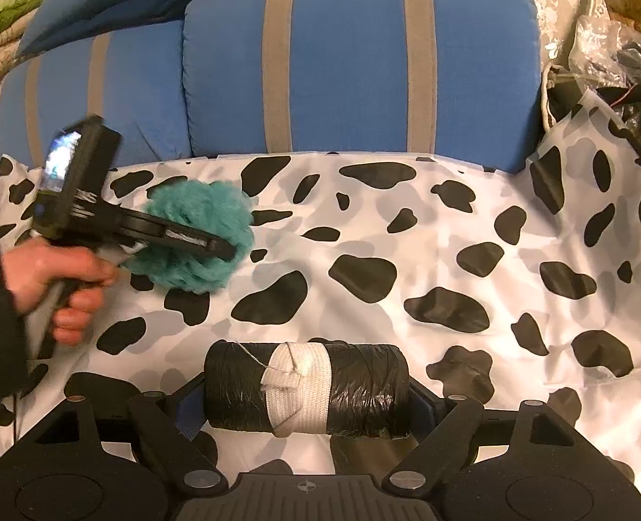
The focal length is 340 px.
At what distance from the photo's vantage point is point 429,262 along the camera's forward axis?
364 millimetres

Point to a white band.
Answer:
(306, 387)

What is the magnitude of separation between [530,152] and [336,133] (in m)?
0.304

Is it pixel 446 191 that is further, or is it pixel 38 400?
pixel 446 191

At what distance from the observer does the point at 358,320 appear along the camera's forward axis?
310mm

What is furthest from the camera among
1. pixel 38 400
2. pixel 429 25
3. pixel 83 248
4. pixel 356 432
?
pixel 429 25

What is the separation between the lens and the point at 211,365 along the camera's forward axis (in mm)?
116

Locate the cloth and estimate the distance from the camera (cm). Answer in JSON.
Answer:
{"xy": [451, 232], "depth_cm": 38.8}

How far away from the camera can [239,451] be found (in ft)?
0.781

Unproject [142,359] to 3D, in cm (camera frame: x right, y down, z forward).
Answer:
(-18.0, 9.7, 31.2)

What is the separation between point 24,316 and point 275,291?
0.248 m

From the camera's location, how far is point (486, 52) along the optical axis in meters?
0.398

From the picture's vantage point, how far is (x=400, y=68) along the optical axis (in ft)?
1.446

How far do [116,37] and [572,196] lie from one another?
817mm

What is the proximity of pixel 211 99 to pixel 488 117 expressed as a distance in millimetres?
442

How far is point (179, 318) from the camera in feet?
1.147

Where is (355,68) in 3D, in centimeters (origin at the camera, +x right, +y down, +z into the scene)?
(5.3, -28.3, 45.6)

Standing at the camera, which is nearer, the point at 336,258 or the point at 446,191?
the point at 336,258

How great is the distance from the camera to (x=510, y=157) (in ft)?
1.524
